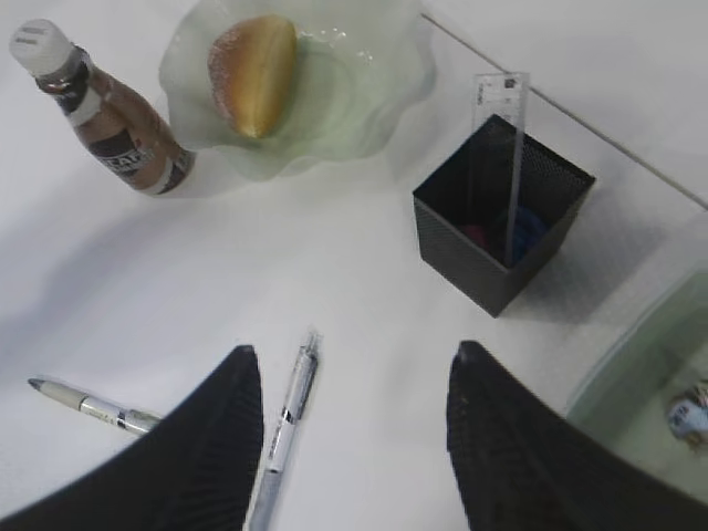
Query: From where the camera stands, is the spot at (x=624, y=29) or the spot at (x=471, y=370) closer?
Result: The spot at (x=471, y=370) is nearer the lens.
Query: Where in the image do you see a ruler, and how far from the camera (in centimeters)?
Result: (x=511, y=155), 33.5 cm
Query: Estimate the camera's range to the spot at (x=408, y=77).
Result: Its depth is about 43.2 cm.
